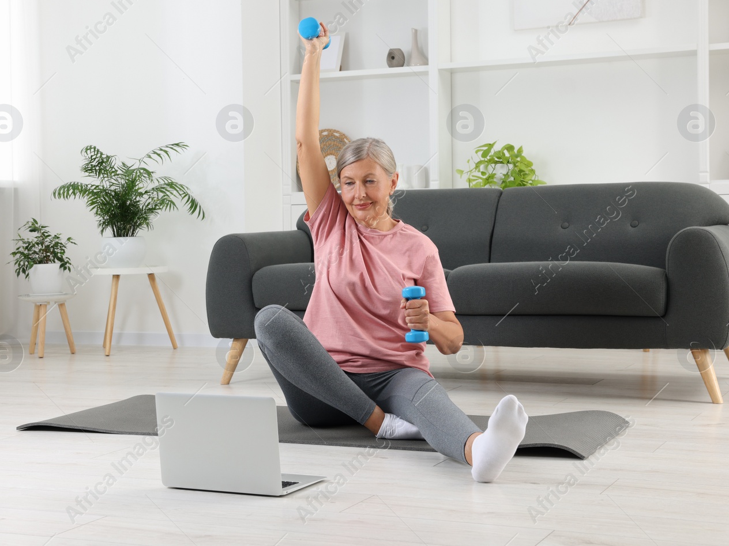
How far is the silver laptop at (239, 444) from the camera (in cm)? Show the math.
Edges: (161, 468), (324, 477)
True size ≈ 32.1 cm
Size in the image = sqrt((324 - 161)^2 + (477 - 468)^2) = 163 px
Focal length ≈ 860 px
Depth = focal length * true size / size in the image = 860 * 32.1 / 163 = 169.4 cm
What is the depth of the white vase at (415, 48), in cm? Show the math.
Edges: (415, 28), (415, 66)
True size ≈ 21.2 cm
Size in the image = 66 - 28 = 38 px
Depth = focal length * true size / size in the image = 860 * 21.2 / 38 = 479.8 cm
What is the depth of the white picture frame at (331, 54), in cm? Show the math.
Edges: (335, 34), (329, 71)
True size ≈ 21.7 cm
Size in the image = sqrt((335 - 329)^2 + (71 - 34)^2) = 37 px
Depth = focal length * true size / size in the image = 860 * 21.7 / 37 = 504.4 cm
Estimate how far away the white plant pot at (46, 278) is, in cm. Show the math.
Edges: (29, 278), (63, 278)
True size ≈ 17.4 cm
Size in the image = 63 - 29 = 34 px
Depth = focal length * true size / size in the image = 860 * 17.4 / 34 = 440.1 cm
